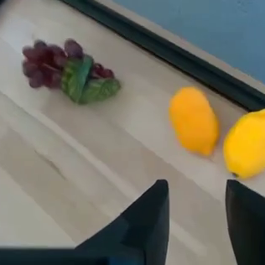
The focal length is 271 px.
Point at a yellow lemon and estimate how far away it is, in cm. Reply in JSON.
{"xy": [253, 144], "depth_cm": 25.7}
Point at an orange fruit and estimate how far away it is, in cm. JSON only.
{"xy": [195, 121], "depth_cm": 27.6}
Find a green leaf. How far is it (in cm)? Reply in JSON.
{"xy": [68, 71], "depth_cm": 30.8}
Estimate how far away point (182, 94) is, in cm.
28.6
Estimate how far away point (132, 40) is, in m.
0.357
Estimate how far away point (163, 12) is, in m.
1.286
